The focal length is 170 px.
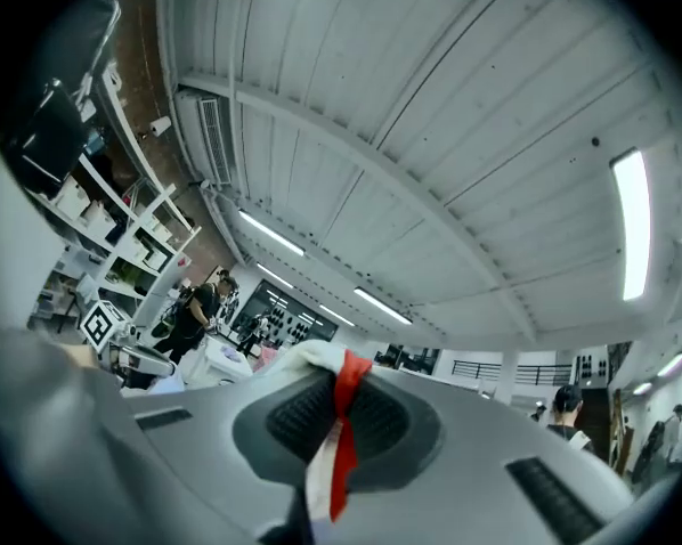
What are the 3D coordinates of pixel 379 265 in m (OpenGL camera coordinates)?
(0.644, 0.127, -2.849)

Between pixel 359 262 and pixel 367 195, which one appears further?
pixel 359 262

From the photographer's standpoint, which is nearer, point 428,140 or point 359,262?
point 428,140

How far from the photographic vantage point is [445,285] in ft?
8.105

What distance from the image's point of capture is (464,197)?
1222mm

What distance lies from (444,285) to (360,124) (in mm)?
2455

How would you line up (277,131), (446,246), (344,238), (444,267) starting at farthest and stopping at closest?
(344,238), (444,267), (446,246), (277,131)

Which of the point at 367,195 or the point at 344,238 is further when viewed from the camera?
the point at 344,238

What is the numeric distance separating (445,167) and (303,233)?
2.407 metres

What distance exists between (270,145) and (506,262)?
2.949m

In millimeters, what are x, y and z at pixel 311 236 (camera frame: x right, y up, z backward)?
(-517, 639, -3002)

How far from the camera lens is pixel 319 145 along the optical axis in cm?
141.3

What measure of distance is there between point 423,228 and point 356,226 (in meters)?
0.867

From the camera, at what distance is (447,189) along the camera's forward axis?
1.251m

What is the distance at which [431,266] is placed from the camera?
7.363 feet

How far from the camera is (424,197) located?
1.218 m

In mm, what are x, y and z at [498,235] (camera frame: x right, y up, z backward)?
(1551, 381, -1306)

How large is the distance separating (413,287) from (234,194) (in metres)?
3.673

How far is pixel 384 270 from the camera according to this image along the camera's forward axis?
2.931 meters

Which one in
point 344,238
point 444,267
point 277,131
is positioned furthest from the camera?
point 344,238

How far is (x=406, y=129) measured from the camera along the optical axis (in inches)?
39.35

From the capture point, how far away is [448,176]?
3.766 ft

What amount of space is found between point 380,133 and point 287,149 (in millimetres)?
1003
